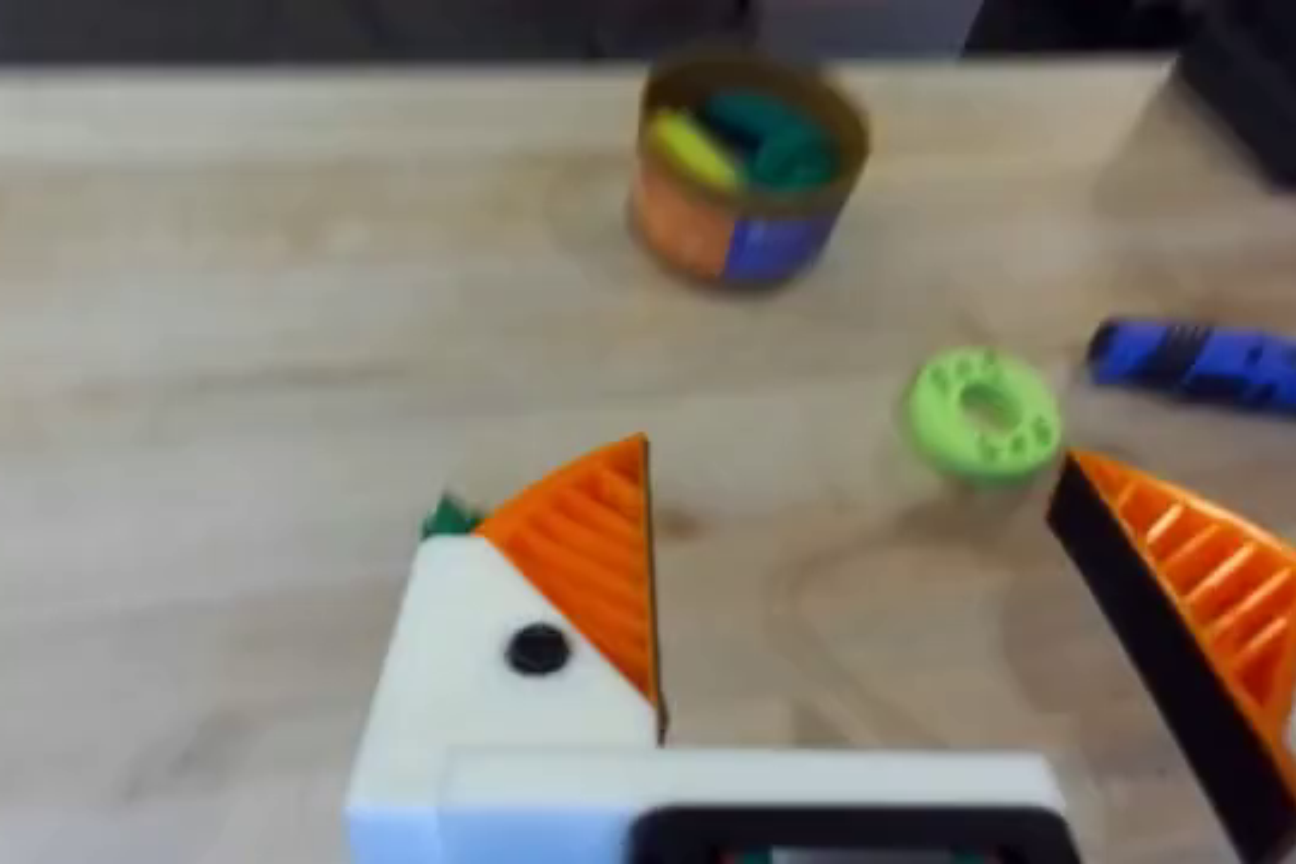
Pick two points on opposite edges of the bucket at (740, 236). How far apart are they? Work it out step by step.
Physical span: about 14.5 cm
Opposite edges: (739, 283), (761, 59)
Span in the image = sqrt((761 - 739)^2 + (283 - 59)^2) = 225 px
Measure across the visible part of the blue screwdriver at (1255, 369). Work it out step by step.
Physical span: about 4.9 cm
Opposite edges: (1249, 409), (1262, 331)
Span in the image = sqrt((1262 - 1249)^2 + (409 - 331)^2) = 79 px
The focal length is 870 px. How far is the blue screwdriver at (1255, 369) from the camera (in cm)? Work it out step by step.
Distance from the camera = focal length * physical span / span in the image = 870 * 4.9 / 79 = 54.0 cm
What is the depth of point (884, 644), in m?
0.45
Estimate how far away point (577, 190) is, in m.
0.60
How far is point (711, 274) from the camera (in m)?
0.54
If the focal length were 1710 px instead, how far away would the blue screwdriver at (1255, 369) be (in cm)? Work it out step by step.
Distance from the camera = focal length * physical span / span in the image = 1710 * 4.9 / 79 = 106.1 cm
